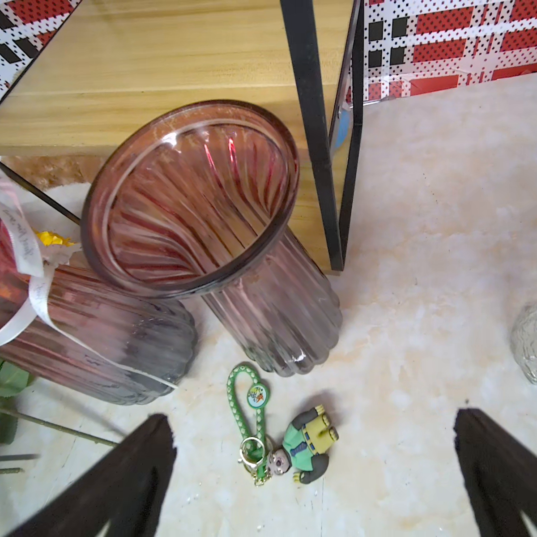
Query: How far are the tips of the gripper jaws from the pinkish vase at [194, 191] (centimeters)?
Result: 13.1
